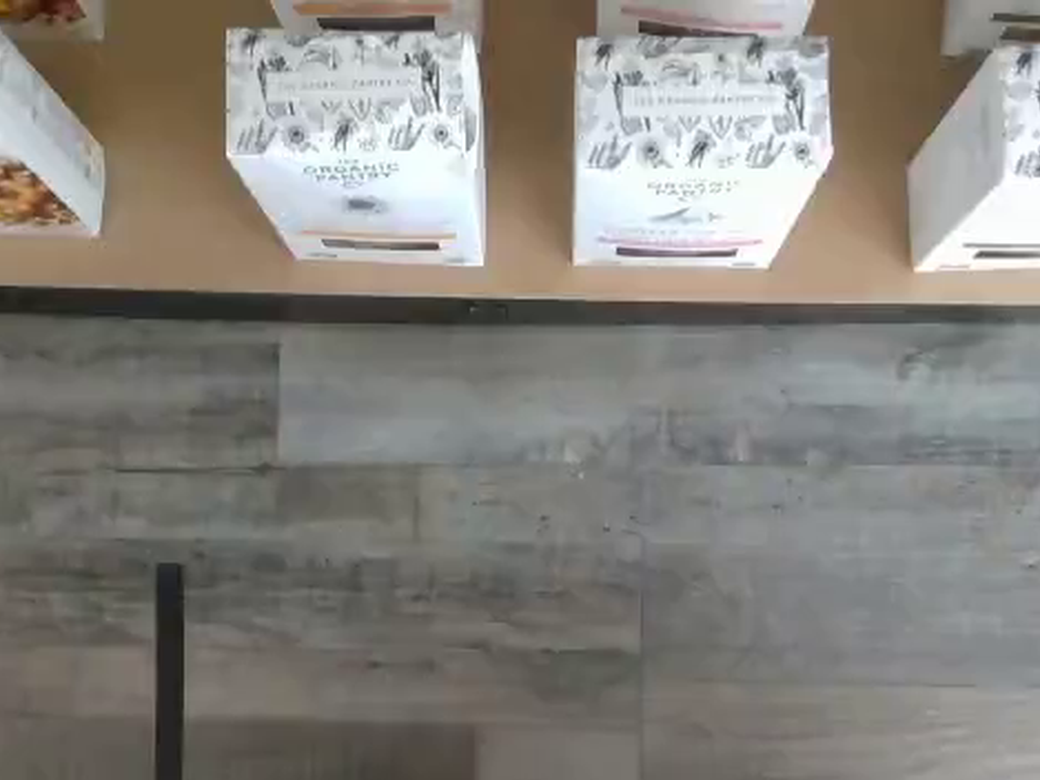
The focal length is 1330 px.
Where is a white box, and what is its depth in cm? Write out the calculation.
Pixel: (351, 127)
Opposite edges: (227, 144), (482, 150)
Size in pixels = √((482 - 227)² + (150 - 144)²) = 255 px
Physical size ≈ 12.6 cm
Depth = focal length · physical size / size in pixels = 1330 · 12.6 / 255 = 65.7 cm
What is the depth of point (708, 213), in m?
0.71
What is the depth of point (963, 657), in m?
0.86
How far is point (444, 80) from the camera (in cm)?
64.7
